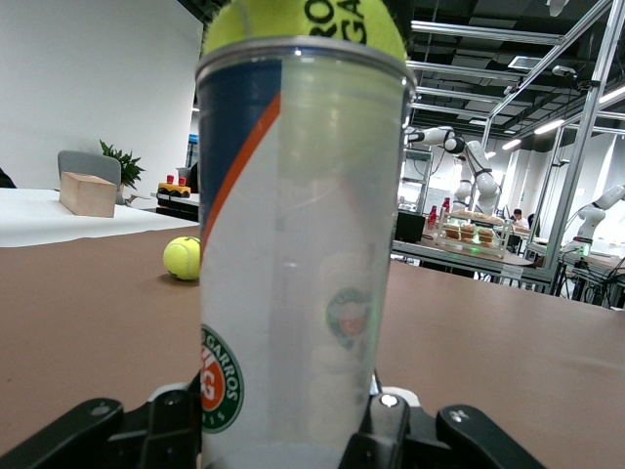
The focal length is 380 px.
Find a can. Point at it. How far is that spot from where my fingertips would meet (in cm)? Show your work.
Where the fingertips would meet: pixel (291, 381), depth ≈ 16.4 cm
Can: pixel (305, 114), depth ≈ 9.1 cm
Ahead = object depth − fingertip depth = 9.1 − 16.4 = -7.3 cm
Right of the fingertips ≈ 0.8 cm
Down from the fingertips ≈ -9.2 cm
Distance = √(ahead² + right² + down²) = √((-7.3)² + 0.8² + (-9.2)²) = 11.8 cm
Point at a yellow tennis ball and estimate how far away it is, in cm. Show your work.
Location: (181, 254)
Opposite edges: (181, 236), (181, 279)
Span in the image = 279 − 236 = 43 px
Physical span ≈ 6.5 cm
Distance from the camera = focal length × physical span / span in the image = 380 × 6.5 / 43 = 57.4 cm
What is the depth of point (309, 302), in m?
0.099
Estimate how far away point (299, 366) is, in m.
0.101
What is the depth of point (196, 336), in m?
0.391
